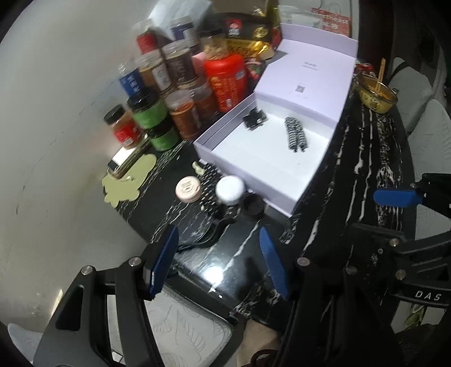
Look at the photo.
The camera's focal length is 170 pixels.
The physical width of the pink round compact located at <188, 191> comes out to 5.2 centimetres.
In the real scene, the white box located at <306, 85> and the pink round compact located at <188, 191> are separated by 33.7 centimetres, point to point.
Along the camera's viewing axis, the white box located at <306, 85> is 30.1 centimetres out.
